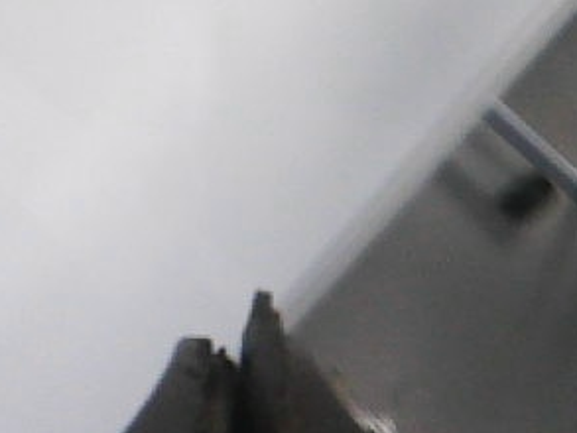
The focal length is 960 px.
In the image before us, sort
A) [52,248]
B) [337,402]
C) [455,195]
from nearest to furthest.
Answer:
[337,402] < [52,248] < [455,195]

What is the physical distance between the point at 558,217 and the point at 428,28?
880 millimetres

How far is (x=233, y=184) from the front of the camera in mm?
375

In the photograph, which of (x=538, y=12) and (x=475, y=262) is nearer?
(x=538, y=12)

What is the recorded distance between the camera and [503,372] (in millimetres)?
1173

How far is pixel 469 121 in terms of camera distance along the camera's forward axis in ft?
1.695

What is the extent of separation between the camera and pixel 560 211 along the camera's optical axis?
1.268m

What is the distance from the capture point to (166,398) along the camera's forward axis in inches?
4.20

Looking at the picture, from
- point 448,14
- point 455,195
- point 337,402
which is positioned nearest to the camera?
point 337,402

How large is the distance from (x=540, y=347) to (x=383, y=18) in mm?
870

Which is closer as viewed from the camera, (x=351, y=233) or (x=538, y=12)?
(x=351, y=233)

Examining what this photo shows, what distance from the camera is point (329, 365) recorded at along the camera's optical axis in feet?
3.691

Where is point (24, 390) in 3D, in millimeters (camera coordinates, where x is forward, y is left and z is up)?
(339, 93, -61)

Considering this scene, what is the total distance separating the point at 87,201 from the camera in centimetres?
31.9

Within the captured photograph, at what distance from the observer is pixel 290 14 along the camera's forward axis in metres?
0.356

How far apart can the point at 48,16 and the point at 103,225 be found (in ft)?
0.269

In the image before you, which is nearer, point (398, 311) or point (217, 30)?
point (217, 30)

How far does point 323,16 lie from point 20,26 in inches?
5.39

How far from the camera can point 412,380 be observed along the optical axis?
1143 millimetres

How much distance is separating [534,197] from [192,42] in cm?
98.0

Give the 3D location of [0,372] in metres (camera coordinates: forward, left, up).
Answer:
(0.326, 0.098, -0.053)

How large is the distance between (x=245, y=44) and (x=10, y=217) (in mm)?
105

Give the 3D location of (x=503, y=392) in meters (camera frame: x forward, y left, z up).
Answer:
(1.165, -0.253, -0.208)
